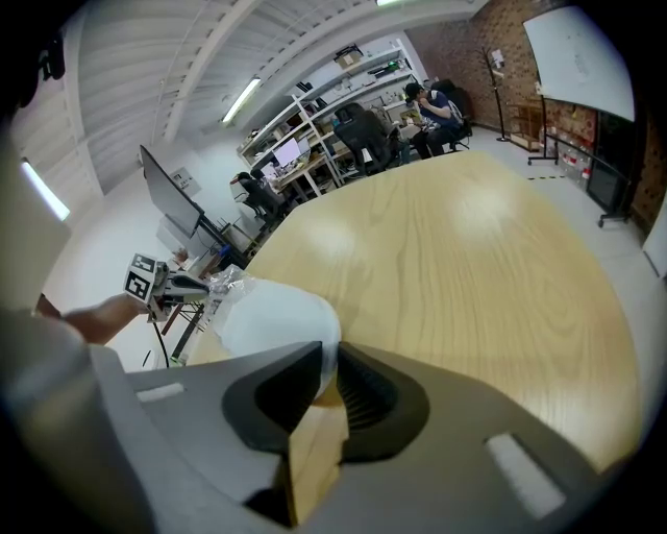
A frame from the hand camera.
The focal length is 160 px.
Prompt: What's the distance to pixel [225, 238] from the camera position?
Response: 59.2 in.

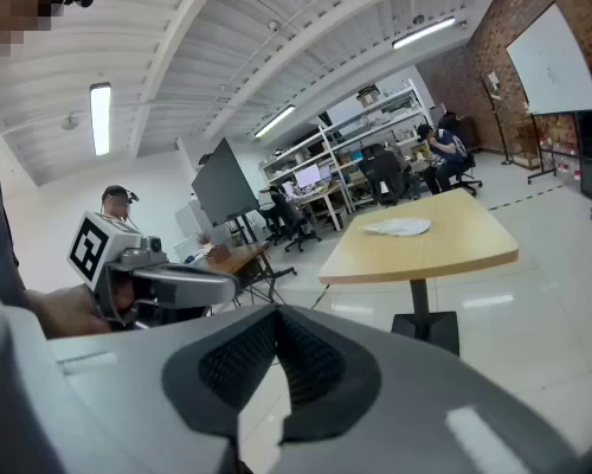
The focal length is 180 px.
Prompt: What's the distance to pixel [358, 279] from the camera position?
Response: 21.4 in.

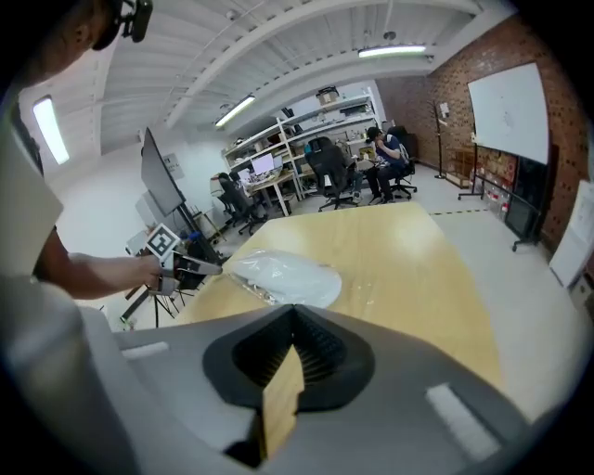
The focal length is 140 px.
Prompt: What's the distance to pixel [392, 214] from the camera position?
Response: 14.6 in.

